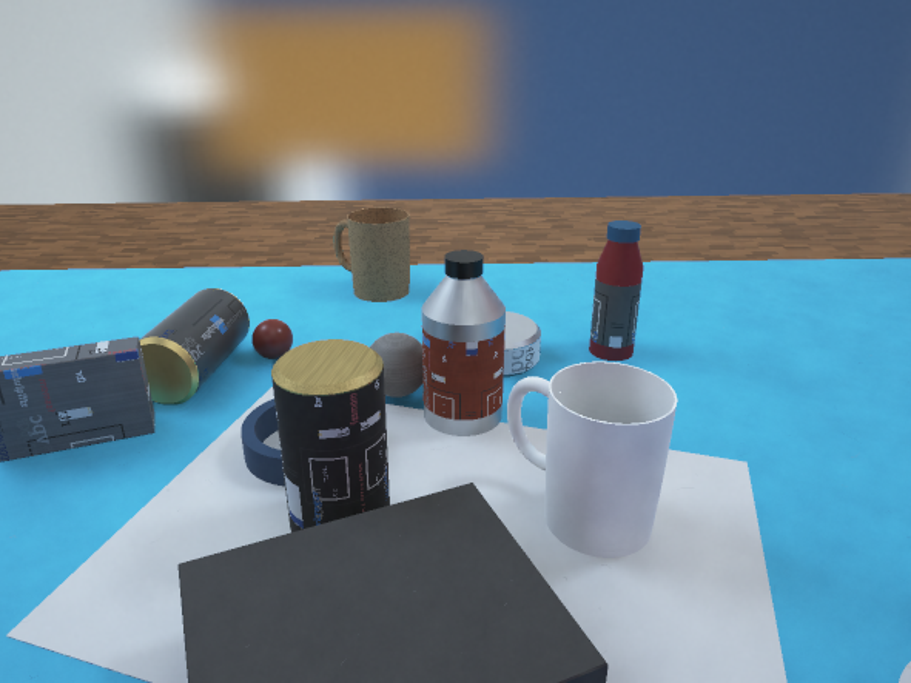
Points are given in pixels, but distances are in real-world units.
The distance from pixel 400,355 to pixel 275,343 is 148 mm.
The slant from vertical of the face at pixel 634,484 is 2 deg.
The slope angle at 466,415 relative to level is 90 deg.
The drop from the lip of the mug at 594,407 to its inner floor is 91 mm.
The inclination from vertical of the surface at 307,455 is 0 deg.
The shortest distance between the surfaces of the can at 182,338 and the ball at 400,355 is 136 mm.
